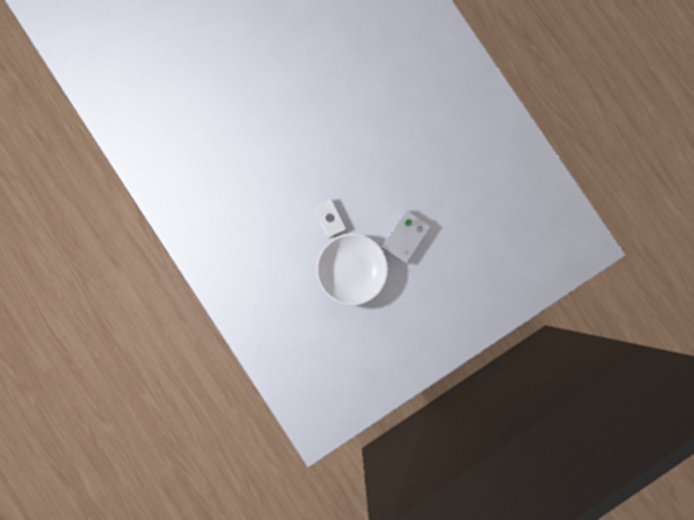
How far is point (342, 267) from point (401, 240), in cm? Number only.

12.5

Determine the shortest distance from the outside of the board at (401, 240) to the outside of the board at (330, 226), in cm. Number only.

7.6

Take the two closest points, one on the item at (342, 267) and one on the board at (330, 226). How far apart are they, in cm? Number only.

1.3

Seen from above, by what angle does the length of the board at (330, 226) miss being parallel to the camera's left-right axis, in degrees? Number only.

64

